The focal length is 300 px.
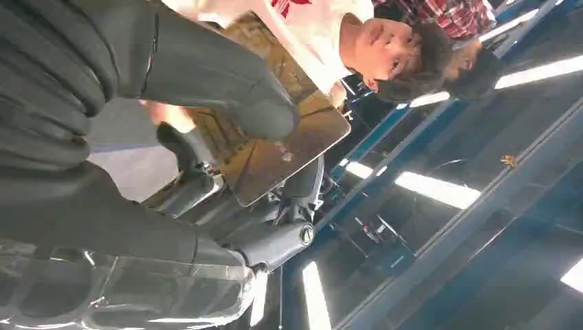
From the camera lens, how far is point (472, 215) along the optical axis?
241.5 centimetres

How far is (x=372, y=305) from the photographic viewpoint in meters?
2.327
